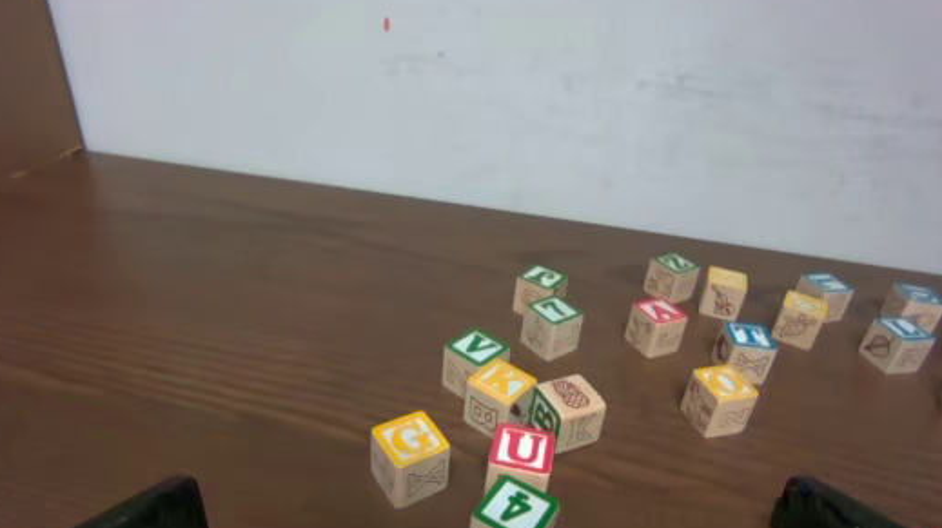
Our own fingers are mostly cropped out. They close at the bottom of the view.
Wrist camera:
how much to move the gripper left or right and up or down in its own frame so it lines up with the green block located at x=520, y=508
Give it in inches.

right: 0.6 in, down: 4.9 in

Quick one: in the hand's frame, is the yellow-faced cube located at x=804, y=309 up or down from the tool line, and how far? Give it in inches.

down: 5.0 in

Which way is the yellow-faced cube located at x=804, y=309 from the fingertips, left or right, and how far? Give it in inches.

right: 9.4 in

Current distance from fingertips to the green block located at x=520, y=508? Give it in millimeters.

approx. 177 mm

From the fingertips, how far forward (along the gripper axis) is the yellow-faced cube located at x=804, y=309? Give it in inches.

approx. 12.7 in

